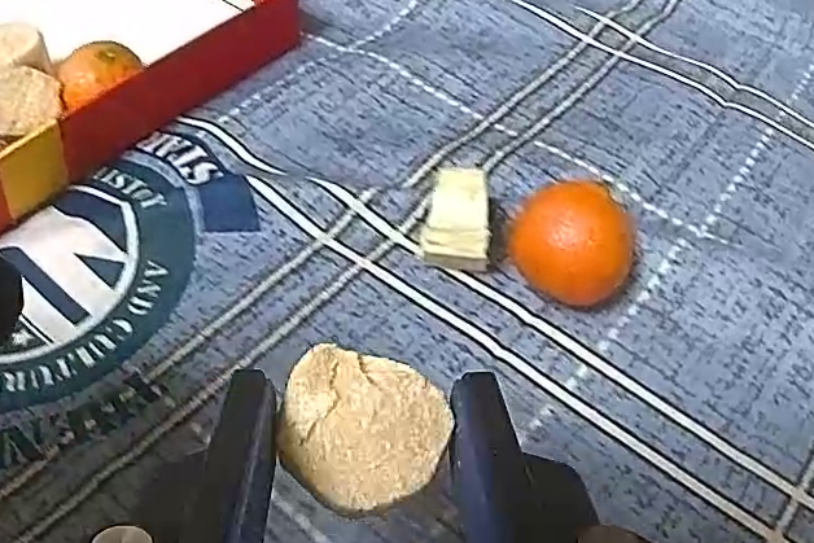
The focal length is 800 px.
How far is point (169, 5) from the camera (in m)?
0.343
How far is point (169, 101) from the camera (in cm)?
28.3
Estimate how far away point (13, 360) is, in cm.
21.5
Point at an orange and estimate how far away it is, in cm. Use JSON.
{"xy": [573, 236], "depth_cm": 20.7}
